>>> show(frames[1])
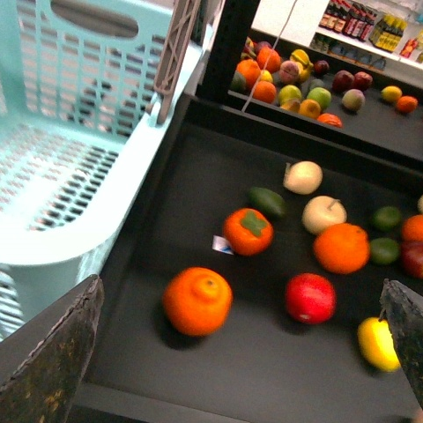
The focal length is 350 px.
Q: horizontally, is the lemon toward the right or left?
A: right
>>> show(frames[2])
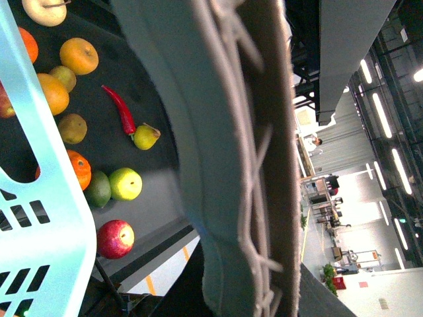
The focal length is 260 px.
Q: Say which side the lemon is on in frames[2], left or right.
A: left
